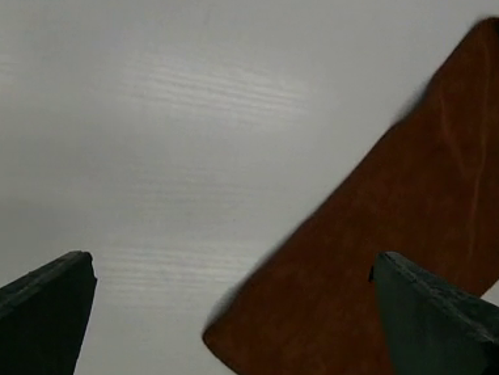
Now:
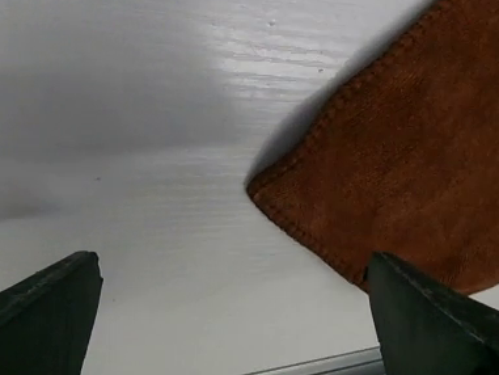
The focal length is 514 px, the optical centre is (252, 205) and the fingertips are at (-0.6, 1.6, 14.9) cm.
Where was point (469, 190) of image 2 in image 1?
[335, 336]
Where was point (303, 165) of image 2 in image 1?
[232, 322]
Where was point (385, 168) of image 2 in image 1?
[280, 323]
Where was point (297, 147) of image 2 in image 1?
[228, 312]
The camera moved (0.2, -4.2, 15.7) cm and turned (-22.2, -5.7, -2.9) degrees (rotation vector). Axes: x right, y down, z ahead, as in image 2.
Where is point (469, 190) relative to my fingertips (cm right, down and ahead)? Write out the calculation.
Same point in image 1: (335, 336)
Lens distortion: small
Corrected for the turn = (335, 336) rotated by (22.2, 5.7, 2.9) degrees = (385, 140)
Parallax in x = 385 - 469 = -84 px
Pixels from centre = 385 - 252 = 133 px
Depth = (focal length × move right - pixels from centre × move ahead) / parallax = (514 × 0.2 - 133 × 15.7) / (-84) = (102.8 - 2088.1) / (-84) = -1985.3 / (-84) = 23.6 cm
Right of the camera = (x - centre x) × depth / focal length = (469 - 252) × 23.6 / 514 = 10.0 cm
Down from the camera = (y - centre y) × depth / focal length = (190 - 205) × 23.6 / 514 = -0.7 cm
From the fingertips = (right, down, depth) - fingertips = (10.0, -0.7, 23.6) - (-0.6, 1.6, 14.9) = (10.6, -2.3, 8.7) cm
Between the fingers? no
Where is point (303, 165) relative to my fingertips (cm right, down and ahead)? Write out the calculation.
Same point in image 1: (232, 322)
Lens distortion: small
Corrected for the turn = (232, 322) rotated by (22.2, 5.7, 2.9) degrees = (283, 120)
Parallax in y = 120 - 165 = -45 px
Pixels from centre = 120 - 205 = -85 px
Depth = (focal length × move down - pixels from centre × move ahead) / parallax = (514 × (-4.2) - (-85) × 15.7) / (-45) = (-2158.8 - (-1334.5)) / (-45) = -824.3 / (-45) = 18.3 cm
Right of the camera = (x - centre x) × depth / focal length = (303 - 252) × 18.3 / 514 = 1.8 cm
Down from the camera = (y - centre y) × depth / focal length = (165 - 205) × 18.3 / 514 = -1.4 cm
From the fingertips = (right, down, depth) - fingertips = (1.8, -1.4, 18.3) - (-0.6, 1.6, 14.9) = (2.4, -3.0, 3.4) cm
Between the fingers? no
